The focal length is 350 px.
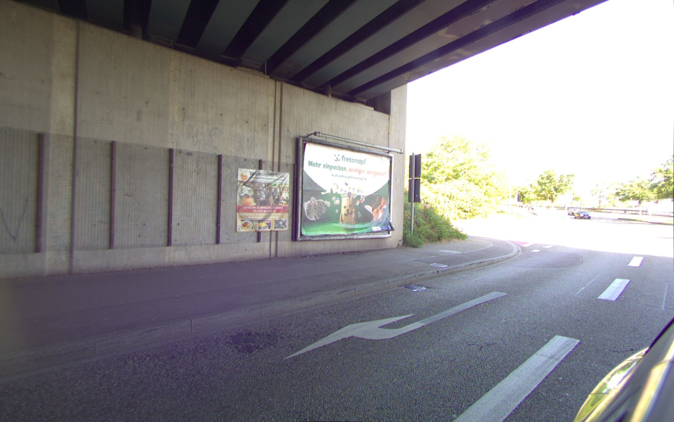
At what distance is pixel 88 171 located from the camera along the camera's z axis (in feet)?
21.3

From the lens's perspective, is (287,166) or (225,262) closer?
(225,262)

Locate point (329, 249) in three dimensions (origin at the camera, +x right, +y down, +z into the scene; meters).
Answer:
(-0.08, 1.20, 10.24)

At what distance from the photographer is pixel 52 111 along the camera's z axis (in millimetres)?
6121

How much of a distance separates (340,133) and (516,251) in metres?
8.26

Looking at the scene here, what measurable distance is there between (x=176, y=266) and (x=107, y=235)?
1.39 meters

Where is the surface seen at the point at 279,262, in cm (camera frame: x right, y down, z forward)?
(-127, 127, 829)

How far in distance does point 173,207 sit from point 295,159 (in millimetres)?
3334

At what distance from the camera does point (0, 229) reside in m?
5.71

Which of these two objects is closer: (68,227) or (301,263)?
(68,227)

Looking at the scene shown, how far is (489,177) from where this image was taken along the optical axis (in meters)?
54.1

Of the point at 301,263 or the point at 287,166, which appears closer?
the point at 301,263

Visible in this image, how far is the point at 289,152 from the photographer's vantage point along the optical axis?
933cm

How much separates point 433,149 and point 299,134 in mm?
56487

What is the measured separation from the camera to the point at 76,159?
6365 millimetres

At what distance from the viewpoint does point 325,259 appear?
894 cm

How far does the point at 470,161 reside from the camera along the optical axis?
56097 millimetres

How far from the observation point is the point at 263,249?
8860mm

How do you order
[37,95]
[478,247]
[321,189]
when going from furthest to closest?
[478,247] > [321,189] > [37,95]

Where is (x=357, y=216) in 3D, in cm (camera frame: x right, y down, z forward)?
(78, 27, 1080)

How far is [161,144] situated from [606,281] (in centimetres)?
1001

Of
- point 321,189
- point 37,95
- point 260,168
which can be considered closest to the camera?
point 37,95

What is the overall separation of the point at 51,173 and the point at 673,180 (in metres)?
61.7
